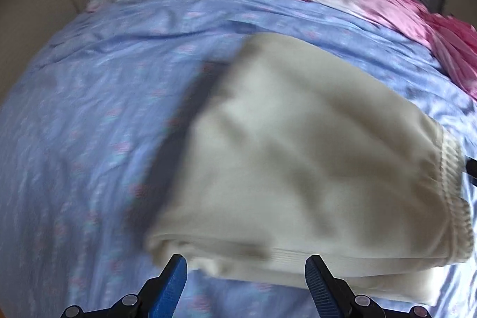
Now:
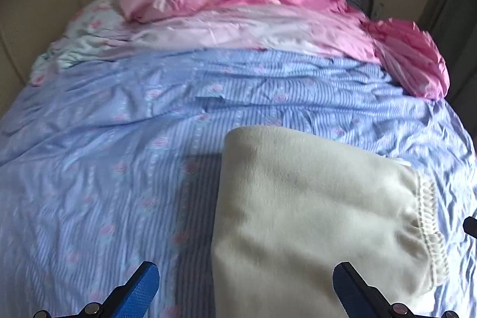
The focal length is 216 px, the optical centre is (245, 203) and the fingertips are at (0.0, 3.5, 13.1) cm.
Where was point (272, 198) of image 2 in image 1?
[267, 86]
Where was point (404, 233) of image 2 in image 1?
[418, 179]
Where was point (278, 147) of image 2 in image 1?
[287, 48]
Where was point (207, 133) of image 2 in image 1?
[231, 47]
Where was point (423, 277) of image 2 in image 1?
[437, 238]
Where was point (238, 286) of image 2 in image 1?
[200, 158]
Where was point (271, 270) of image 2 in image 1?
[246, 153]
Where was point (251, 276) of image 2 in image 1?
[220, 153]
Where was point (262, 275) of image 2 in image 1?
[233, 155]
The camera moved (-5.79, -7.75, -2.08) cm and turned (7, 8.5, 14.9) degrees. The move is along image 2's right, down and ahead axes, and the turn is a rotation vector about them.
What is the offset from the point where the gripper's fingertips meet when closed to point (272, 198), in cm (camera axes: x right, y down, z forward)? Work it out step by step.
In image 1: (267, 86)
Lens distortion: too large to triangulate
Depth ≈ 21.0 cm
Right of the camera = (x - centre x) · depth / focal length = (272 - 245) · 21.0 / 216 = 2.6 cm
Down from the camera = (y - centre y) · depth / focal length = (198 - 203) · 21.0 / 216 = -0.5 cm
Offset = (right, down, depth) - fingertips = (2.6, -0.5, 21.0) - (0.0, 3.5, 13.1) = (2.6, -4.0, 7.9) cm
Is that point where the fingertips would close? no
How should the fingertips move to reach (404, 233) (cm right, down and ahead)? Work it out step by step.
In image 1: (418, 179)
Lens distortion: too large to triangulate
Depth ≈ 21.7 cm
Right of the camera ≈ 20.1 cm
Down from the camera ≈ 3.8 cm
Offset = (right, down, depth) - fingertips = (20.1, 3.8, 21.7) - (0.0, 3.5, 13.1) = (20.1, 0.3, 8.6) cm
Is that point where the fingertips would close? no
